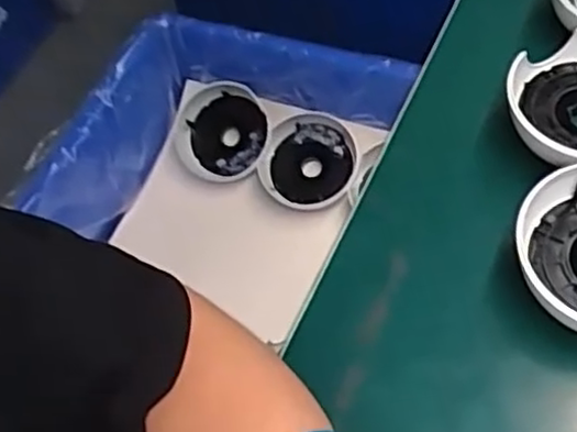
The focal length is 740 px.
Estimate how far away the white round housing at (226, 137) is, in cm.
90.9
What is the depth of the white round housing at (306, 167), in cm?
88.8
